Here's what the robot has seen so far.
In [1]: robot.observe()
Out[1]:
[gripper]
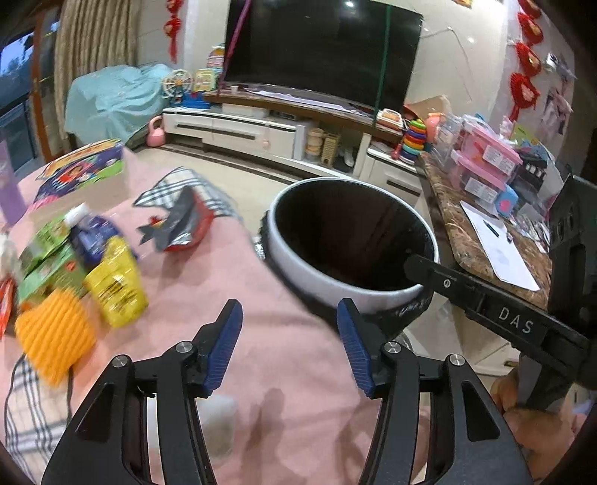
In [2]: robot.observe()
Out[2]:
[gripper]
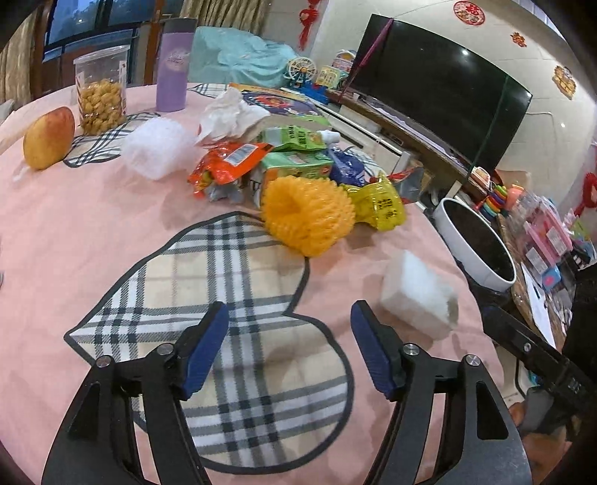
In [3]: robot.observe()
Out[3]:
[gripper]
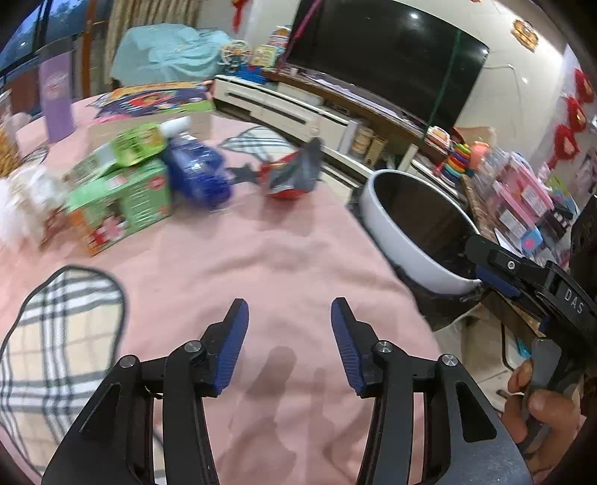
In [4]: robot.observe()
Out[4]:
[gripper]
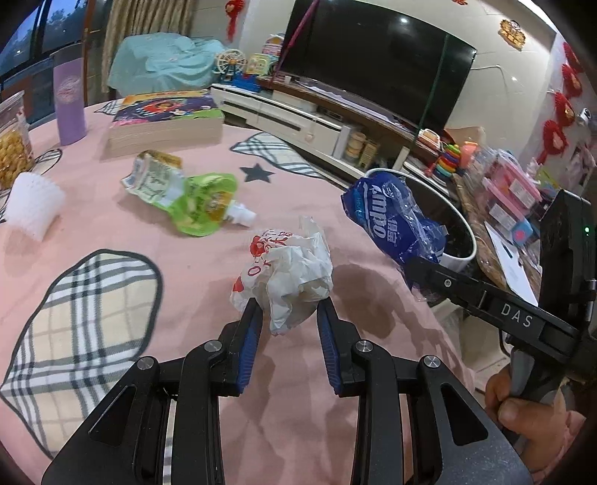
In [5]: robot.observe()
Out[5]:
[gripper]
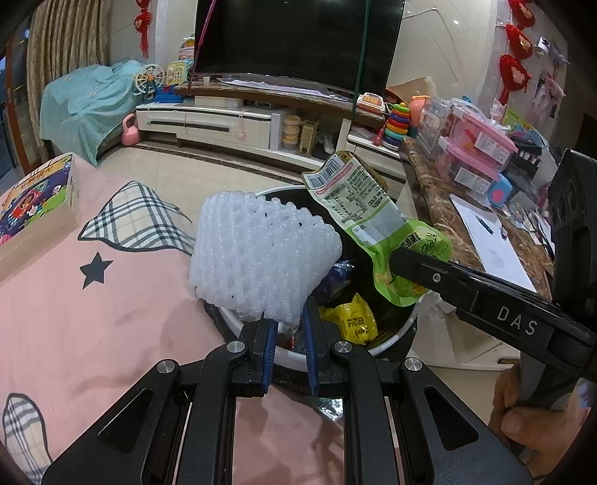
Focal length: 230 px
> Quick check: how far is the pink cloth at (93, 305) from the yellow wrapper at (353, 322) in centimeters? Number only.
26.8
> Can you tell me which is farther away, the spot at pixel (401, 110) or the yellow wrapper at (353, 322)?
spot at pixel (401, 110)
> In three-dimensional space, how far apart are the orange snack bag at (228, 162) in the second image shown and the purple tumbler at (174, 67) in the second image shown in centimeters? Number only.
31.2
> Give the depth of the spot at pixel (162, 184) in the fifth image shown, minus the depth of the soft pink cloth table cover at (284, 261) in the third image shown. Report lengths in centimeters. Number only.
92.4
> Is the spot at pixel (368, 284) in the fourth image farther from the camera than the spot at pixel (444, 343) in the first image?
No.
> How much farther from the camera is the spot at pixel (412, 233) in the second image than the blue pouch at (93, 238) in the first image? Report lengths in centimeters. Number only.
10.1
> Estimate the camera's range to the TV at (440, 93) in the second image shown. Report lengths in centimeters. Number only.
95.3
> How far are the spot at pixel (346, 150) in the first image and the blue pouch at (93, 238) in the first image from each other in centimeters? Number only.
139.9
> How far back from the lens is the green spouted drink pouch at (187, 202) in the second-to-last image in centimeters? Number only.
19.7
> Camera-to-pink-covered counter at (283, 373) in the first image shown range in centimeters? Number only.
15.3
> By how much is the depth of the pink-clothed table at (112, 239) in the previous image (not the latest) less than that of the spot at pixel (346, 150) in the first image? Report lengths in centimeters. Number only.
114.8
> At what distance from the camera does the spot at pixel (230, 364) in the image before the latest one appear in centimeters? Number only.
7.0
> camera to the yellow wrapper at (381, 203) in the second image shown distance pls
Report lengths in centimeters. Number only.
21.3
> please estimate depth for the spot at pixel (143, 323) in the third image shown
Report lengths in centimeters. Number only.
12.2
